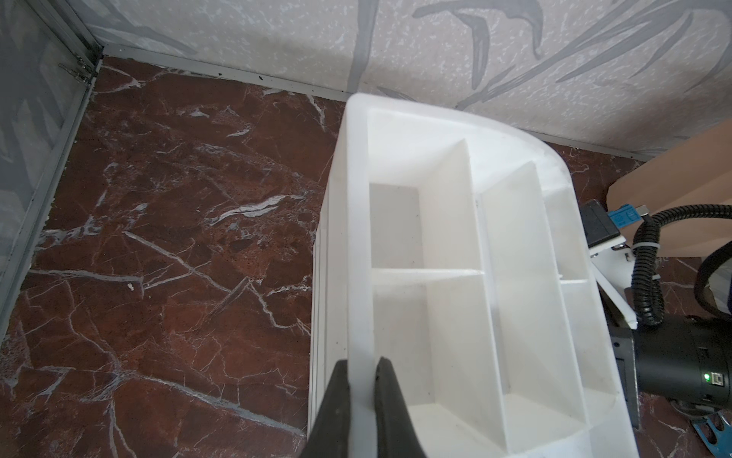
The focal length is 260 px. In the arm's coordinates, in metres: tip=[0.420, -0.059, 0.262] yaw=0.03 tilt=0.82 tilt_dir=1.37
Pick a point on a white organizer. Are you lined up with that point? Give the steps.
White organizer: at (357, 237)
Spot straight below the gripper: (364, 372)
Error right in the image ≈ -0.008 m
Error up in the image ≈ 0.042 m
Image right, in the arm's axes = (cos(yaw), sin(yaw)) = (cos(0.03), sin(0.03)) = (1.000, 0.030)
Image up, in the arm's axes = (-sin(yaw), cos(yaw)) = (-0.030, 1.000)
Move = error right × image right + error up × image up = -0.008 × (1.000, 0.030) + 0.042 × (-0.030, 1.000) = (-0.009, 0.042) m
New position = tip + move = (0.420, -0.059) + (-0.009, 0.042) = (0.411, -0.017) m
Length of the move = √((-0.009)² + 0.042²) = 0.043 m
Lined up (within 0.02 m)? 0.043 ≥ 0.02, so no
